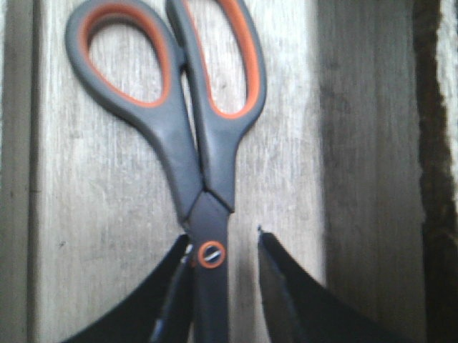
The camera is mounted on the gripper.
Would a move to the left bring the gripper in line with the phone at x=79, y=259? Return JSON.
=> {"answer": null}
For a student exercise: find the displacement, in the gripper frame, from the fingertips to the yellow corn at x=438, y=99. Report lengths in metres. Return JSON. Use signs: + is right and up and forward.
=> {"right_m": null, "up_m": null, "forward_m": null}
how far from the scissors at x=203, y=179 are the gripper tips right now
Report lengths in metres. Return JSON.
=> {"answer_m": 0.038}
